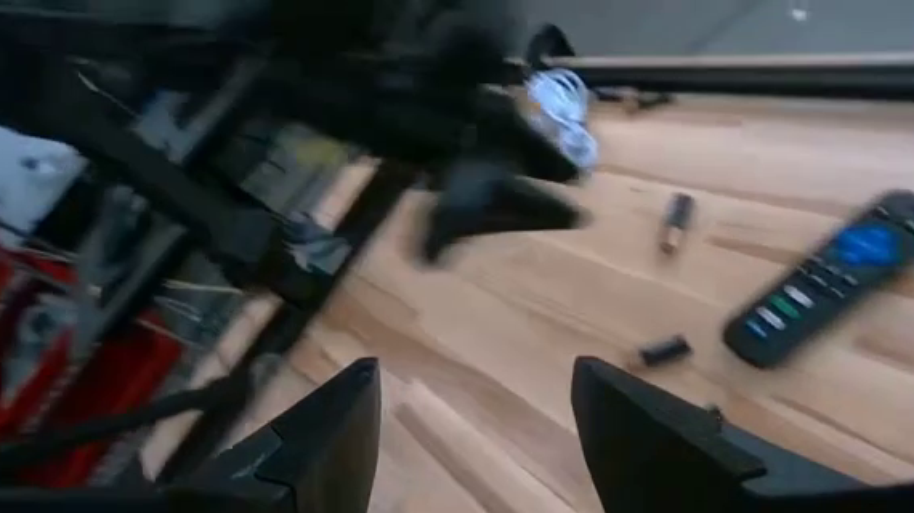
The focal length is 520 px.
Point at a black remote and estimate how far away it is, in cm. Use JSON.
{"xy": [882, 241], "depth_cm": 31.0}
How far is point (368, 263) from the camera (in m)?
0.67
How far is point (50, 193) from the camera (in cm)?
231.6
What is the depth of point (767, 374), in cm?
33.2
